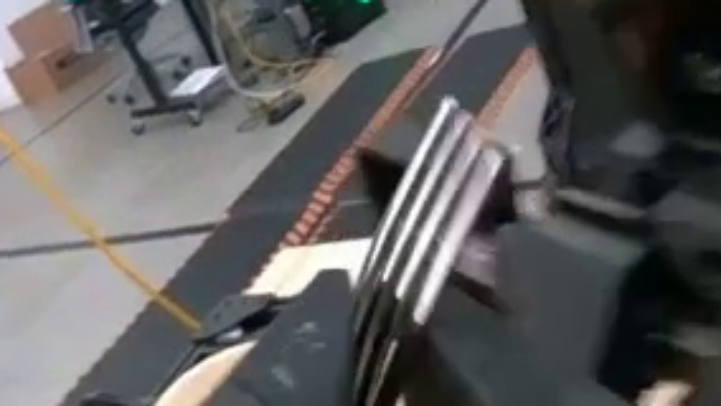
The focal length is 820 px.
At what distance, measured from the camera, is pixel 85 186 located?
14.908 feet

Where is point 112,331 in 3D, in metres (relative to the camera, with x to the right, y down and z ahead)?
(-0.883, 0.455, 2.887)

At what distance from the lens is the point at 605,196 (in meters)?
0.170

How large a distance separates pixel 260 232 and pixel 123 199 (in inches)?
51.49

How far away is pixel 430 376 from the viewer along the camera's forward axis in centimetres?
8.7

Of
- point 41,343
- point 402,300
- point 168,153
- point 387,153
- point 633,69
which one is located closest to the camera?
point 402,300

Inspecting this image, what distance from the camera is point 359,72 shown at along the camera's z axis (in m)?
4.262

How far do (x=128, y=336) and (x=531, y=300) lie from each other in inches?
109.91

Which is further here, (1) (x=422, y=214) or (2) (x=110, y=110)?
(2) (x=110, y=110)

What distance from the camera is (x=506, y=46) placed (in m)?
3.637

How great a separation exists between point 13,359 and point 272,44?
2.593m

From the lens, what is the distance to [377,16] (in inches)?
197.62

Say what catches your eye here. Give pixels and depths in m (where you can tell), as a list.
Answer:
- fork [427, 211]: 0.099 m
- silver tines [374, 369]

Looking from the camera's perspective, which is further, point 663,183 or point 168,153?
point 168,153

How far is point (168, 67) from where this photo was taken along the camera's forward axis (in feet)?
16.900

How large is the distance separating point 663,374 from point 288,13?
15.912 feet

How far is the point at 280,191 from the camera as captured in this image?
10.892 feet

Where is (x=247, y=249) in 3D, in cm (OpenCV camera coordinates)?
(-41.9, 17.0, 301.0)
